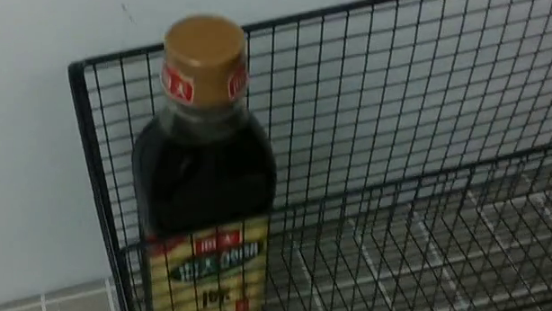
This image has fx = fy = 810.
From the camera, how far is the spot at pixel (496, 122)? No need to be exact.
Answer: 57 cm.
